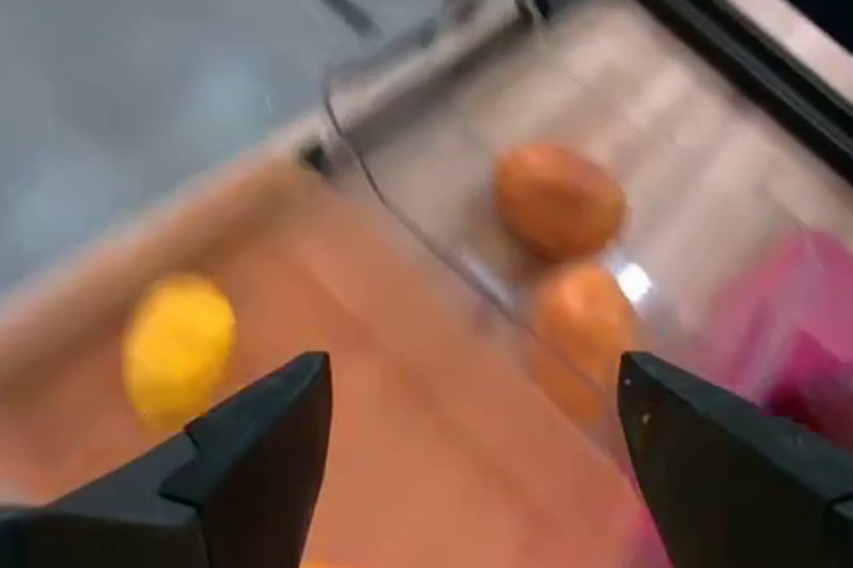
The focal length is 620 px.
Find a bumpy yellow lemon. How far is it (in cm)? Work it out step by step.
Location: (181, 331)
Endpoints: (154, 424), (199, 277)
Apparent size = √((199 − 154)² + (424 − 277)²) = 154 px
True size ≈ 7.2 cm
Depth = focal length × true size / apparent size = 620 × 7.2 / 154 = 29.0 cm
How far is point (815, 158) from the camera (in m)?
0.562
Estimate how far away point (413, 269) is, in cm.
31.8
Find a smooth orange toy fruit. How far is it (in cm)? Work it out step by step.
Location: (560, 196)
Endpoints: (495, 201), (625, 201)
Apparent size = 625 − 495 = 130 px
True size ≈ 8.0 cm
Depth = focal length × true size / apparent size = 620 × 8.0 / 130 = 38.2 cm
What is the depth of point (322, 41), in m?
1.619
